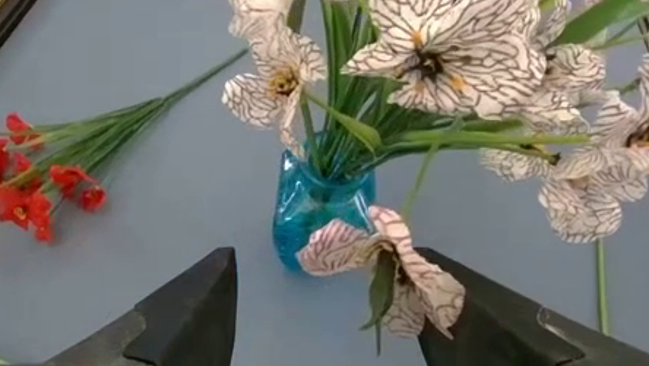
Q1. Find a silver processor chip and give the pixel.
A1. No silver processor chip in view, so I can't say.

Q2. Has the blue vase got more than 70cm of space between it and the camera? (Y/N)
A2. N

